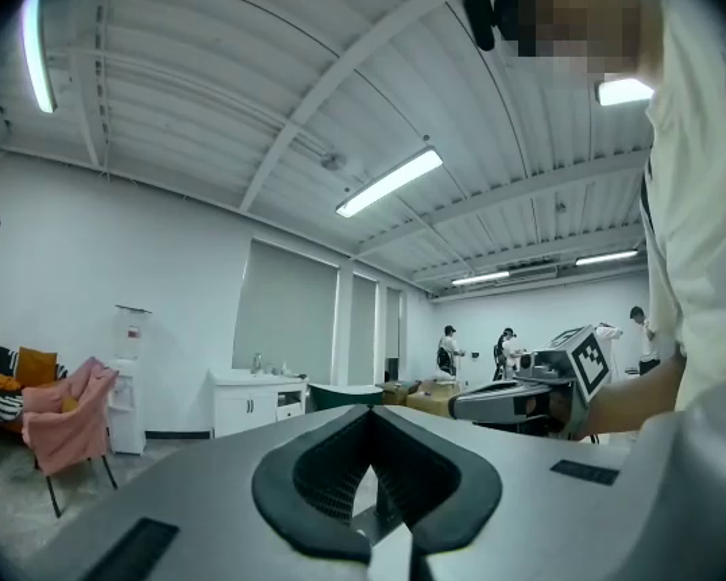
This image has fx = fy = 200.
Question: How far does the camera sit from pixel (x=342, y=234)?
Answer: Somewhere near 128.3 inches.

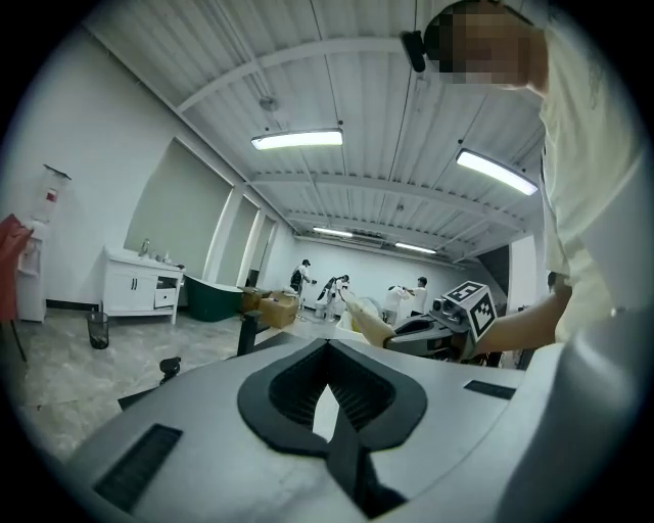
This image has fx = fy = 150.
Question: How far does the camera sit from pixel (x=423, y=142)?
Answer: Somewhere near 55.9 inches.

